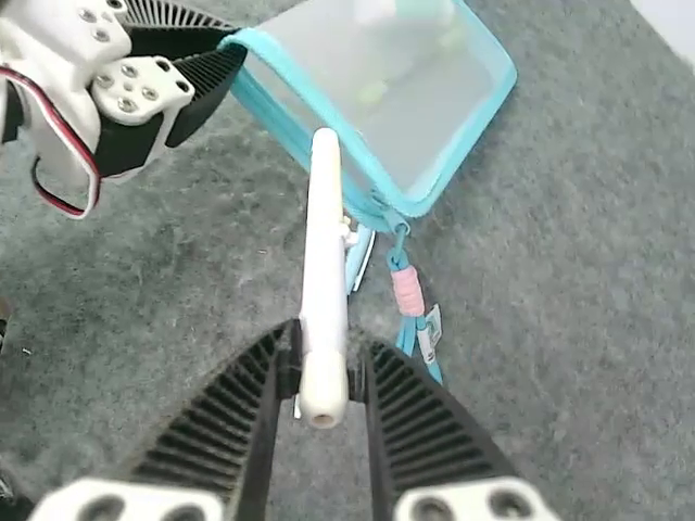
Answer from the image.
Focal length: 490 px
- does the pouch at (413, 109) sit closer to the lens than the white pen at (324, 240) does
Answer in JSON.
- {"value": false}
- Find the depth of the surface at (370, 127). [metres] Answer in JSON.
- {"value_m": 0.276}
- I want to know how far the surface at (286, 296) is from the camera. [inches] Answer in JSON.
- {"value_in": 12.5}
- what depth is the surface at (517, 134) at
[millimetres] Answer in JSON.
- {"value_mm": 381}
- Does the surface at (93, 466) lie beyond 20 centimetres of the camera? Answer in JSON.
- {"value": true}
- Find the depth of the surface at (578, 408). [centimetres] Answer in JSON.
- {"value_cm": 33.7}
